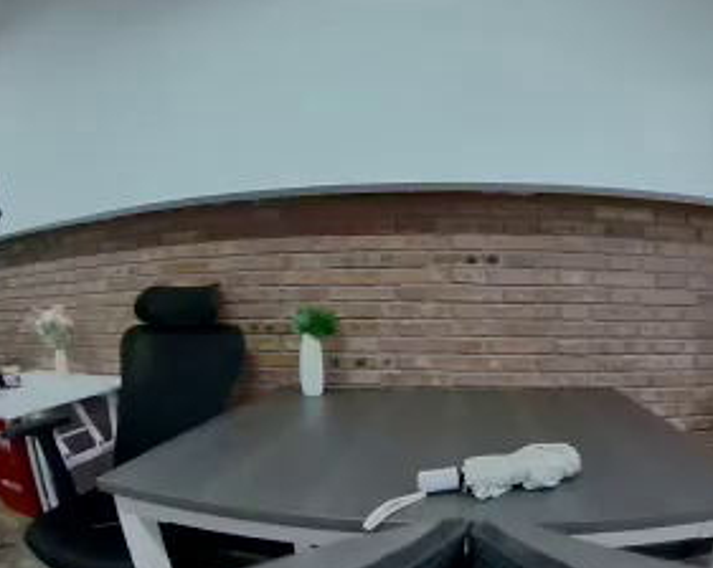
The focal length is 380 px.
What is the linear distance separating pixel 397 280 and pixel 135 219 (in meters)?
1.150

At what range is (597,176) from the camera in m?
1.018

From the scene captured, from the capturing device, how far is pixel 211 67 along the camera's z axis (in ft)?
4.579

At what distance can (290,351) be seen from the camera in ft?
4.570

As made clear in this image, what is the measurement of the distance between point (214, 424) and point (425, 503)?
2.142 ft

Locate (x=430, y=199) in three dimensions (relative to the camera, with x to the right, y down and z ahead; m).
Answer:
(0.242, -0.294, 1.289)

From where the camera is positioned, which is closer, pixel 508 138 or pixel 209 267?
pixel 508 138

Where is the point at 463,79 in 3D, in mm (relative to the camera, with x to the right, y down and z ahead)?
(312, -668, 1145)

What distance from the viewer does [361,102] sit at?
4.030 feet

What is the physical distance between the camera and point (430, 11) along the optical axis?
1.188 metres

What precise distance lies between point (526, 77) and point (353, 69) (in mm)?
564

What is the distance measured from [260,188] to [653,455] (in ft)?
4.382

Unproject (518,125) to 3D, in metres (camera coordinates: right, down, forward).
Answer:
(0.481, -0.512, 1.091)

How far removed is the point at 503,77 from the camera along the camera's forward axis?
1.110 meters

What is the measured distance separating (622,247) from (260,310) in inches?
51.78

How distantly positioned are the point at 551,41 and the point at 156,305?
1635 mm

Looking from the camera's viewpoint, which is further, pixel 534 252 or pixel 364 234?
pixel 364 234

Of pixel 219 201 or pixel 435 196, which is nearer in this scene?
pixel 435 196

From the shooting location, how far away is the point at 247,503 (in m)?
0.555

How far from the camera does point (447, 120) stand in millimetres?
1151

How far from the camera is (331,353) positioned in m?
1.352
